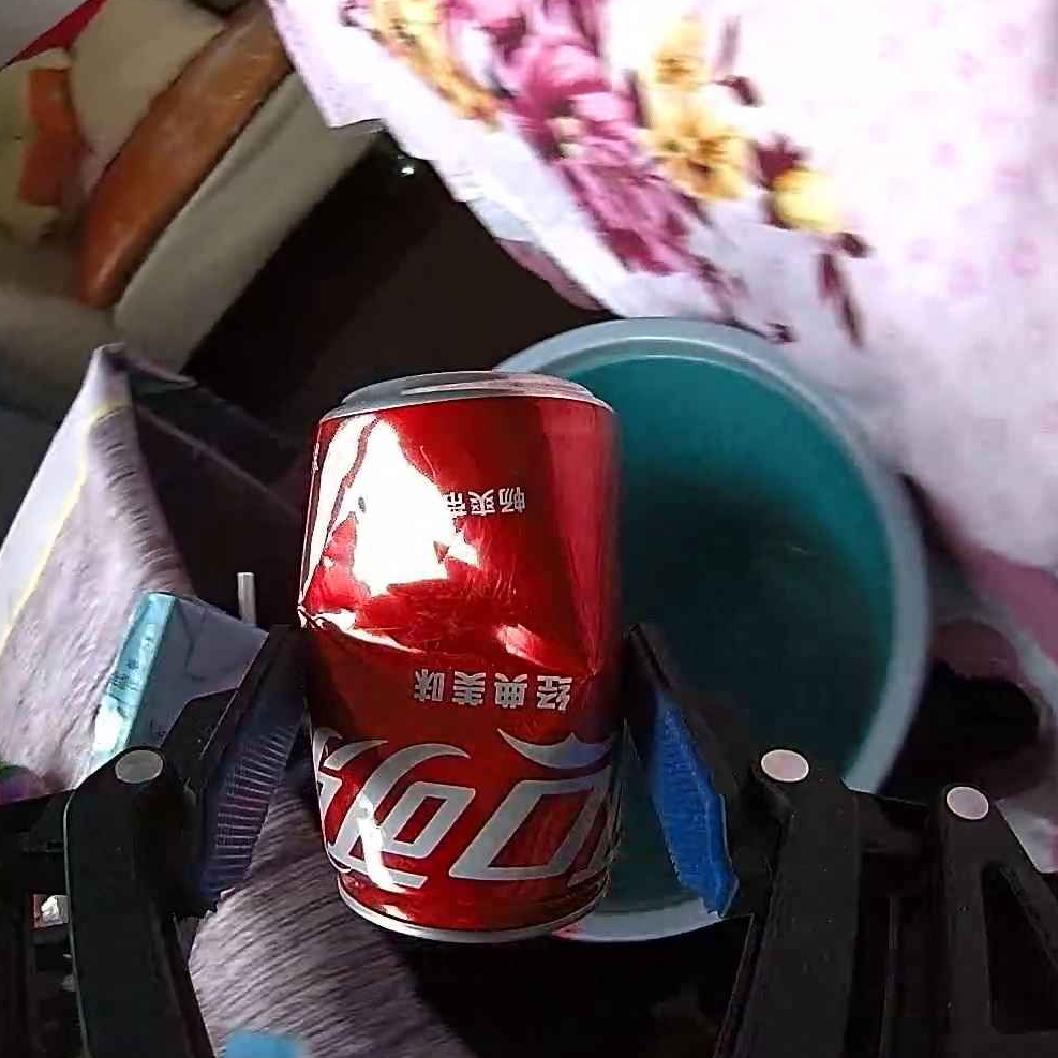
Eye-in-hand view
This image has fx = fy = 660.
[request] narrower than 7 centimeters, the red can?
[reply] Yes.
